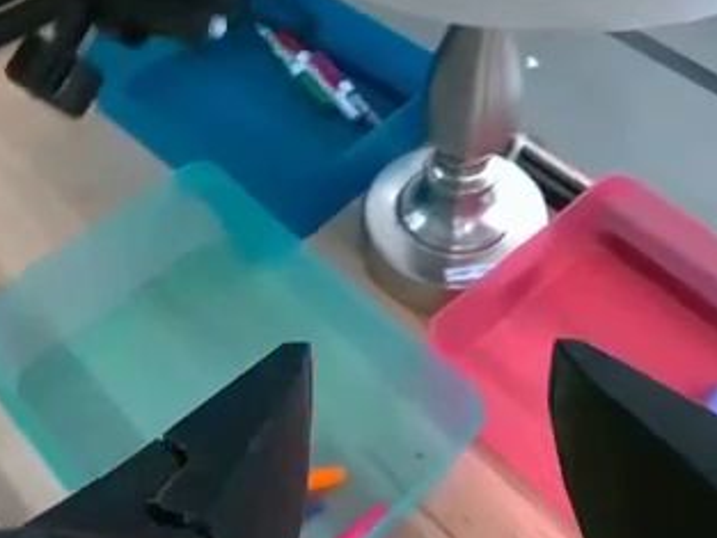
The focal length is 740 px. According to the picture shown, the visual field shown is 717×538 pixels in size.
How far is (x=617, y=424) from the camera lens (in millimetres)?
83

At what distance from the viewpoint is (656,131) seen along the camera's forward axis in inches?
68.20

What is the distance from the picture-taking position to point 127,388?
46.6 cm

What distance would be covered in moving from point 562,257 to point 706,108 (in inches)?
59.32

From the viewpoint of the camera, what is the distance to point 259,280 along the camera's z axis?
51.0cm

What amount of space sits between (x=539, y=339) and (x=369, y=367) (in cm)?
11.1

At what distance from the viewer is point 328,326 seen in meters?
0.488

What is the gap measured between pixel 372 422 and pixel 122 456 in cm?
14.8

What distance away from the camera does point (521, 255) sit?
45.1 centimetres

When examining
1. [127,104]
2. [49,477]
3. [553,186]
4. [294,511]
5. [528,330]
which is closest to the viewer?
[294,511]

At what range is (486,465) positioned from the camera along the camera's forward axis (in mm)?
435

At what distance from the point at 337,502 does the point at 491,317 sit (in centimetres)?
14.8

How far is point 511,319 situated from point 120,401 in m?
0.254

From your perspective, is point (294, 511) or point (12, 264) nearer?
point (294, 511)

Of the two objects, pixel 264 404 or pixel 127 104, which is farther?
pixel 127 104

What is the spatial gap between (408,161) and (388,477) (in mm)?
217

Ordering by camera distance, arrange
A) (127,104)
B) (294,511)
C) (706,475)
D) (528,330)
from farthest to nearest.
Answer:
(127,104) > (528,330) > (294,511) > (706,475)

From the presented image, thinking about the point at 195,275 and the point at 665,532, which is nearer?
the point at 665,532

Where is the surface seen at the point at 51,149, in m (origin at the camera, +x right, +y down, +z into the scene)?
(-0.241, -0.094, 0.582)

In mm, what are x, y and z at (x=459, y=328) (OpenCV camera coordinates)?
(61, 36, 450)

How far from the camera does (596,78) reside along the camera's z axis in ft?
6.040

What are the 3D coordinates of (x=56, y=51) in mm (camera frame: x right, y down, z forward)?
(-168, -121, 411)

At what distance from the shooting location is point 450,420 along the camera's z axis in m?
0.448
